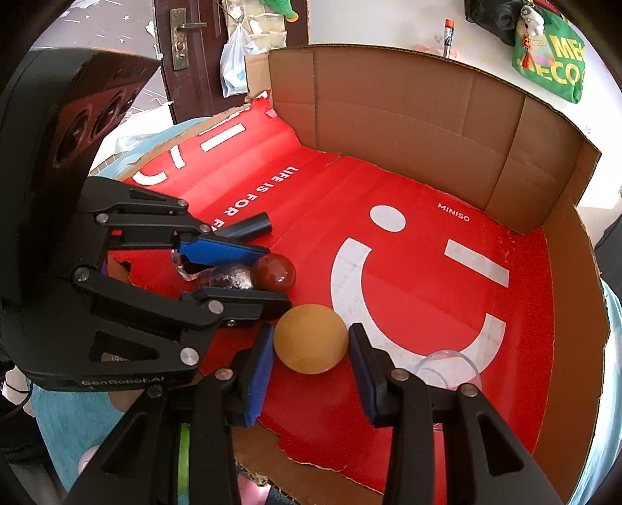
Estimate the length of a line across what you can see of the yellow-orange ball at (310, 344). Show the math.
Real size ≈ 3.6 cm
Endpoints: (310, 303), (310, 375)
Apparent size = 375 - 303 = 72 px
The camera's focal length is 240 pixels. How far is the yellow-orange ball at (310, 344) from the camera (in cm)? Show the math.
Depth = focal length × real size / apparent size = 240 × 3.6 / 72 = 12.0 cm
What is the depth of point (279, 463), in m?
0.071
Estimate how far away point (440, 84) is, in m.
0.135
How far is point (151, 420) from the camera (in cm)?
4.9
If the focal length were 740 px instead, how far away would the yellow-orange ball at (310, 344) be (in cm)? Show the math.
Depth = focal length × real size / apparent size = 740 × 3.6 / 72 = 37.0 cm
